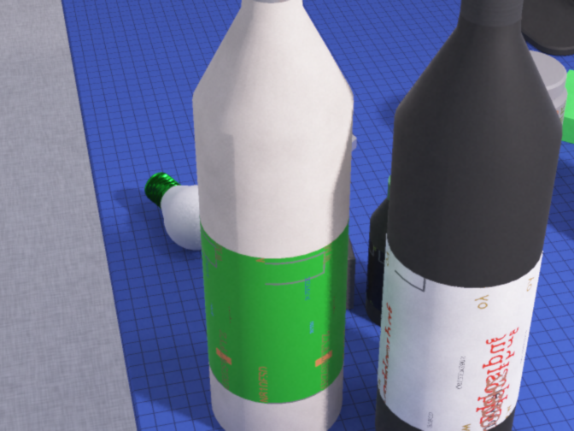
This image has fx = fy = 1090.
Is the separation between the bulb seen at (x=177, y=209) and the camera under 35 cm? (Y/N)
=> N
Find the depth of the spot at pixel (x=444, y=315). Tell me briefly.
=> About 60.0 cm from the camera.
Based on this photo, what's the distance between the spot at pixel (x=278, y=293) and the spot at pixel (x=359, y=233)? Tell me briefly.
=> ~26.8 cm
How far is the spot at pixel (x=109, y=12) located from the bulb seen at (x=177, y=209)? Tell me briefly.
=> Just about 44.7 cm.
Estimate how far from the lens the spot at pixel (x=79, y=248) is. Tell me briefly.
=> Depth: 218.0 cm.
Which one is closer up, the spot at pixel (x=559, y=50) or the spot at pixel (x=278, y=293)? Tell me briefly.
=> The spot at pixel (x=278, y=293) is the nearer one.
